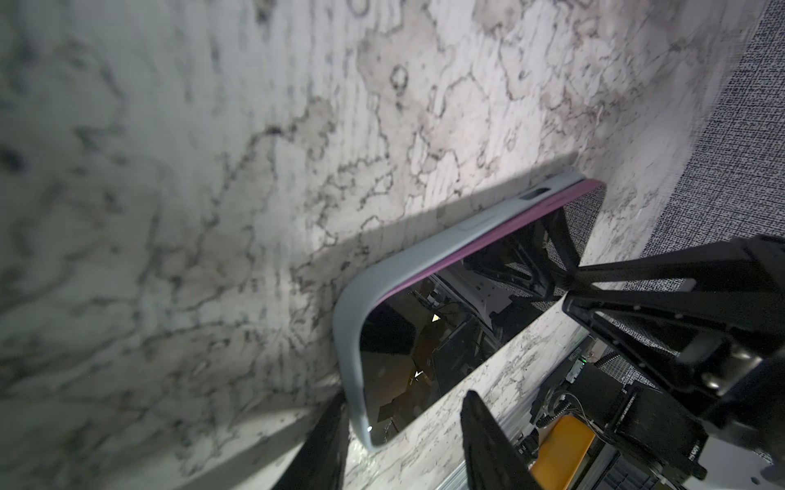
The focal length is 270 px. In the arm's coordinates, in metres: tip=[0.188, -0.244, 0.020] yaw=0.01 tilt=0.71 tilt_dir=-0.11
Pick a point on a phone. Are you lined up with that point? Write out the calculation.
Phone: at (426, 313)
Where the gripper would land if lowered straight down: (396, 405)
Gap right in the image ≈ 0.012 m
Gap up in the image ≈ 0.032 m
Image right, in the arm's axes = (cos(yaw), sin(yaw)) = (cos(0.01), sin(0.01)) = (1.000, 0.010)
Image up, in the arm's axes = (-sin(yaw), cos(yaw)) = (-0.010, 1.000)
Move = gap right × image right + gap up × image up = 0.012 × (1.000, 0.010) + 0.032 × (-0.010, 1.000) = (0.012, 0.032) m
New position = tip + move = (0.188, -0.244) + (0.012, 0.032) = (0.200, -0.212) m
Length of the move = √(0.012² + 0.032²) = 0.034 m
Lined up (within 0.02 m)? 0.034 ≥ 0.02, so no
